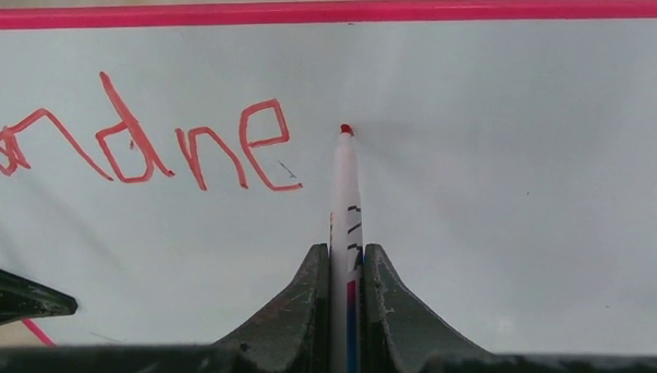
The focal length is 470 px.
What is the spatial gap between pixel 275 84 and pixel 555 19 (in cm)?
9.7

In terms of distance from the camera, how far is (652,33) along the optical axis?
0.147 m

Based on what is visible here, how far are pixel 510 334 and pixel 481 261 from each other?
78mm

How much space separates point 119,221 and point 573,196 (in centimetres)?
21.0

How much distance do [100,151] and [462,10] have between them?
15.2cm

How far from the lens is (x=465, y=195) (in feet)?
0.665

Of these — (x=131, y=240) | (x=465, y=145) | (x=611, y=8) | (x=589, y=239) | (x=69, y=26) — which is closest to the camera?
(x=611, y=8)

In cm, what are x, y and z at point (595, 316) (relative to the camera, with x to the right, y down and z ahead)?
(15.5, 7.6, 26.1)

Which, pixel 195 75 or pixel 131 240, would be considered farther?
pixel 131 240

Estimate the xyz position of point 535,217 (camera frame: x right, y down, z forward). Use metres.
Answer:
(0.095, 0.014, 0.209)

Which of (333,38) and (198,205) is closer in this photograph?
(333,38)

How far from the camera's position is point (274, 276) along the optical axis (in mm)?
254

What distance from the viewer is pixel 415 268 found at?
23.9 cm

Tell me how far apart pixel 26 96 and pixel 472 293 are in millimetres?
224

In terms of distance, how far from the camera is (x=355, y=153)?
183 millimetres

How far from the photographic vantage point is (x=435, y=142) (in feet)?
0.604

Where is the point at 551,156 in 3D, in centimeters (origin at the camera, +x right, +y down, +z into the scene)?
(9.0, -1.2, 18.4)

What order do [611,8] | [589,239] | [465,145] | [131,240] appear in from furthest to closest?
[131,240], [589,239], [465,145], [611,8]

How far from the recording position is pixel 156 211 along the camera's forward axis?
224 millimetres

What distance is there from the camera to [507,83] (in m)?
0.163

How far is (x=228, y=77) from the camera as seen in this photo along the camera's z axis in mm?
171

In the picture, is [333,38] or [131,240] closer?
[333,38]
